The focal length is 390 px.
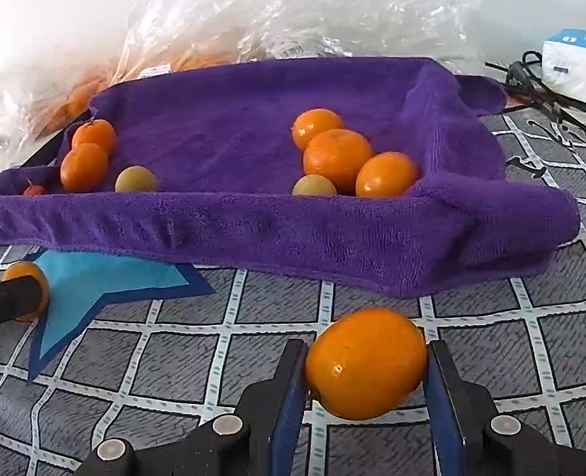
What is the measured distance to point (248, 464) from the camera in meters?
0.068

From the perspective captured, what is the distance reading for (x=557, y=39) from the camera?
28.7cm

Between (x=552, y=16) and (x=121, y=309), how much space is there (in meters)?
0.557

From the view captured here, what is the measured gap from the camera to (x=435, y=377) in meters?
0.091

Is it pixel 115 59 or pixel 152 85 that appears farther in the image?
pixel 115 59

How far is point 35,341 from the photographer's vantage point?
0.583 feet

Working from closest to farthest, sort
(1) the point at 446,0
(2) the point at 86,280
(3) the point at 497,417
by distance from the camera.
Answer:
(3) the point at 497,417 → (2) the point at 86,280 → (1) the point at 446,0

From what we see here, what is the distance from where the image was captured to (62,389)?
0.500 ft

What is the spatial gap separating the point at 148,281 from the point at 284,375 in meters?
0.127

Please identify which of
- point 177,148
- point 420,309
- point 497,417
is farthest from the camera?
point 177,148

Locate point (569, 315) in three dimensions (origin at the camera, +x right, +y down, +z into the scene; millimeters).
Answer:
(111, 32, 129)

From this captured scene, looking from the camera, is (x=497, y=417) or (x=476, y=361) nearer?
(x=497, y=417)

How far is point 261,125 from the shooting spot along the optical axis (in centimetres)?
30.1

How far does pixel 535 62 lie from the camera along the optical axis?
39.3 cm

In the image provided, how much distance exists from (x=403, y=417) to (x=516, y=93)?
32.3 cm

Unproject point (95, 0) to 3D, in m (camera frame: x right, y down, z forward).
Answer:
(-0.309, -0.342, 0.447)

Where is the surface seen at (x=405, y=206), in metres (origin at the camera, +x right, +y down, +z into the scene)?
(0.044, -0.012, 0.149)

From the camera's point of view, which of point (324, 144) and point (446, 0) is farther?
point (446, 0)

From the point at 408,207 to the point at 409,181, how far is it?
0.037 meters

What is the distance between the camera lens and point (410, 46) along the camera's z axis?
369 mm

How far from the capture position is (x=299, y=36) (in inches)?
14.14

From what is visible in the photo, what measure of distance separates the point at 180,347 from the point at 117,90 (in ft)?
1.070

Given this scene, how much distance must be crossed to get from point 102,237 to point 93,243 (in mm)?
11
